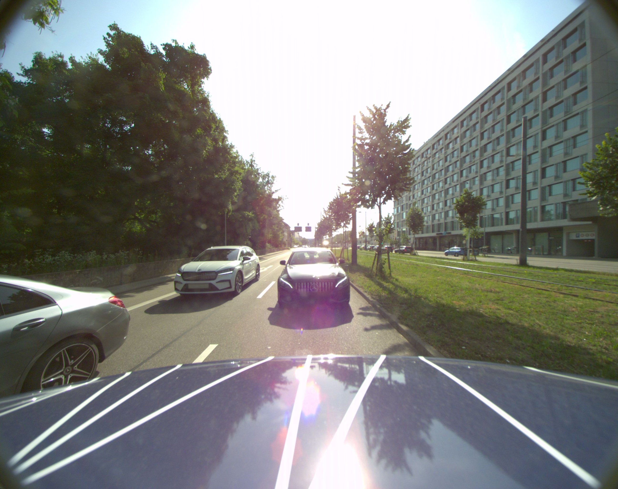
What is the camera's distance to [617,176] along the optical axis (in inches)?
387

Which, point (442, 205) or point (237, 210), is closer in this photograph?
point (237, 210)

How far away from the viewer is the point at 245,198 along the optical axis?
25.0 m

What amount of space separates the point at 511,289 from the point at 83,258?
53.6ft

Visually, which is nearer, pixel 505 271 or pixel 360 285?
pixel 360 285

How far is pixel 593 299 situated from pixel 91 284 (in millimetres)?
15578

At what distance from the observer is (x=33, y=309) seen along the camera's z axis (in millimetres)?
2150

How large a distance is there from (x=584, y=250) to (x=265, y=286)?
155ft

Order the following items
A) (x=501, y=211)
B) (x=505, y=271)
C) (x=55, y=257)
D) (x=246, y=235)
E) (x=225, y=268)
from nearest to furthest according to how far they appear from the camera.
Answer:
(x=225, y=268) → (x=55, y=257) → (x=505, y=271) → (x=246, y=235) → (x=501, y=211)

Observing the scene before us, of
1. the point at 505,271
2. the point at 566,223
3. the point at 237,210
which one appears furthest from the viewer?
the point at 566,223

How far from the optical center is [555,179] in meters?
30.7

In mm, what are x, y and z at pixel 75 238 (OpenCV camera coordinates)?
(-9150, -329, 8453)

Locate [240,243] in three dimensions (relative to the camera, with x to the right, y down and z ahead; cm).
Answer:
(-870, -39, 2702)

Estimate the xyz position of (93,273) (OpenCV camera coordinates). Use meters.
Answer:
(-7.50, 0.91, 7.52)

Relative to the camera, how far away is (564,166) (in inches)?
1175

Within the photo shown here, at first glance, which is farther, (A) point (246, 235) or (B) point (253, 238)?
(B) point (253, 238)

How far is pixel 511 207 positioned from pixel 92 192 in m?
52.3

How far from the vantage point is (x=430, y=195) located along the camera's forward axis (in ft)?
206

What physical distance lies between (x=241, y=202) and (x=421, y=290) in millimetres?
21389

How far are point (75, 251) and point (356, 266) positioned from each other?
1343 centimetres

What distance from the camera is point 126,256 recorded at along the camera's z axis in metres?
10.5

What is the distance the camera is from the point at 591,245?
31.3 metres

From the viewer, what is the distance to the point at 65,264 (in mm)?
7339
